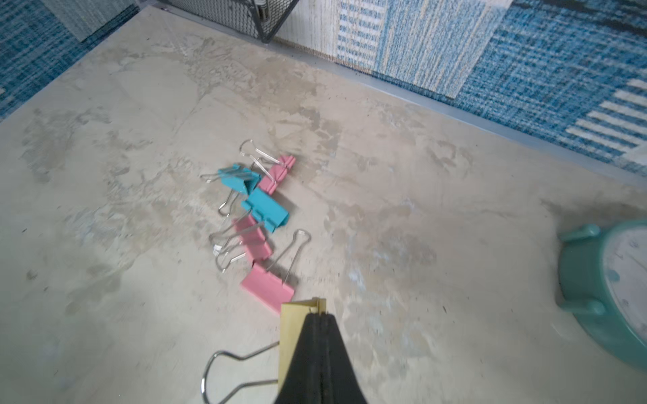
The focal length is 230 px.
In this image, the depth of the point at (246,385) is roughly 21 cm.
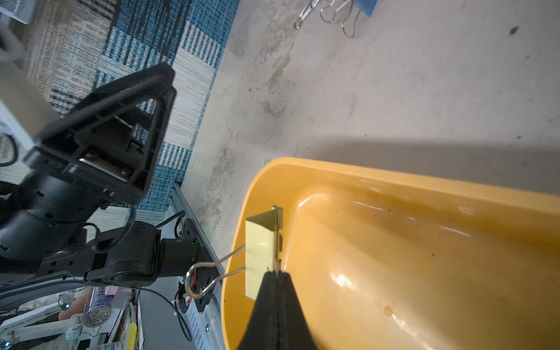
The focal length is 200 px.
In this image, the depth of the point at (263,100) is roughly 34 cm.
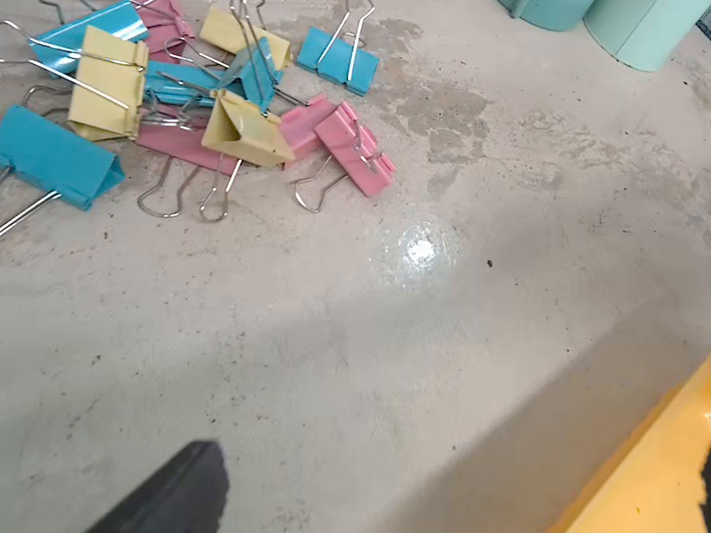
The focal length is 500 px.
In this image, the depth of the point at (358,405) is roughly 25 cm.
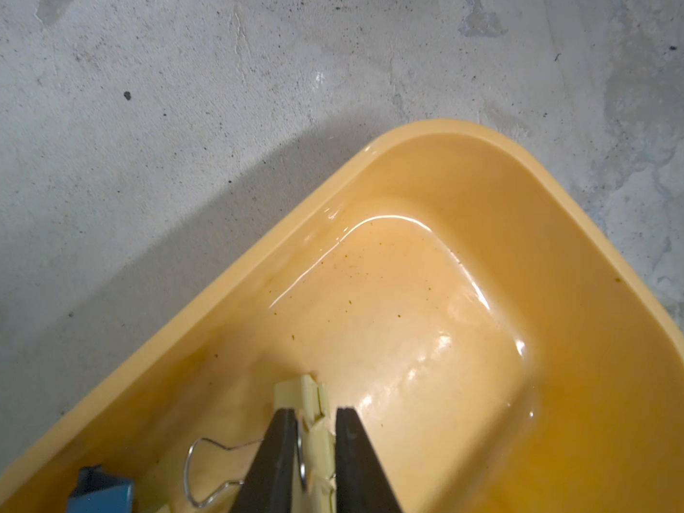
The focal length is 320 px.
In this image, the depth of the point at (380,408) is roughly 16 cm.
